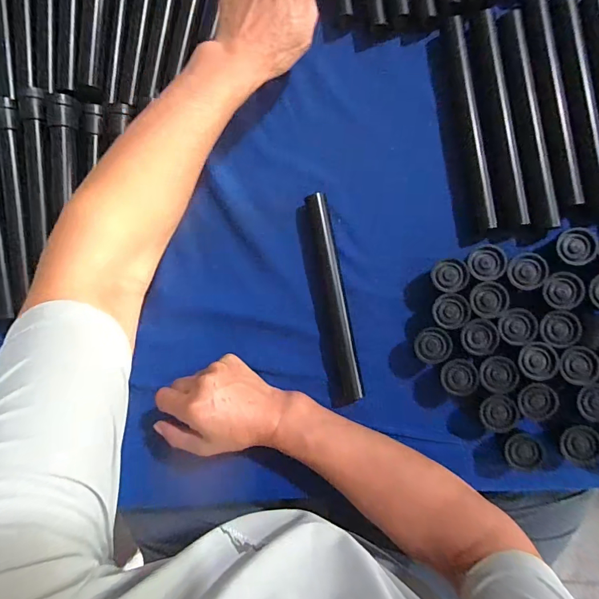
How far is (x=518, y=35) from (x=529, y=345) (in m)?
0.308

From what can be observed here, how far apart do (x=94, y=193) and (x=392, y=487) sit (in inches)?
13.90

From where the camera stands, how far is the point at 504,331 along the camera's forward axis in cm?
37.6

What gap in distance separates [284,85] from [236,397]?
13.88 inches

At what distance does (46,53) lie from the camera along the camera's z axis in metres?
0.452

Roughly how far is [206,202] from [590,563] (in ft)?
4.145

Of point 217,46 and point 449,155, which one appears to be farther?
point 449,155

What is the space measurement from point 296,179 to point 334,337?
18.3cm

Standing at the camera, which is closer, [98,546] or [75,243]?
[98,546]

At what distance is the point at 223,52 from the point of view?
35.3 centimetres

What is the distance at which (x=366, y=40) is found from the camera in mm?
431

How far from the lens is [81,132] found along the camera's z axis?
448 millimetres

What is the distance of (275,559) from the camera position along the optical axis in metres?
0.276

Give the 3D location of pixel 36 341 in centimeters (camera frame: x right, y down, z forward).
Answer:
(-15.7, 2.5, 23.4)

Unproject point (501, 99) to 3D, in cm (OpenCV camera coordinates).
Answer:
(20.2, -20.0, 39.2)

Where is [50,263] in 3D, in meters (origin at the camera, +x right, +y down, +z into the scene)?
(-0.169, -0.024, 0.266)

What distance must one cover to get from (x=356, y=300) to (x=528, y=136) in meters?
0.239

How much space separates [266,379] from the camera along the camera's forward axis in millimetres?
455

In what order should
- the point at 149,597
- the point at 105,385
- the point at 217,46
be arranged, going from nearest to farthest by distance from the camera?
the point at 149,597, the point at 105,385, the point at 217,46

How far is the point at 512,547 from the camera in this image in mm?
322

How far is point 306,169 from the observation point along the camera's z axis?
17.51 inches

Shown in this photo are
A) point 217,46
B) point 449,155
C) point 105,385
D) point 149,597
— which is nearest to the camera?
point 149,597
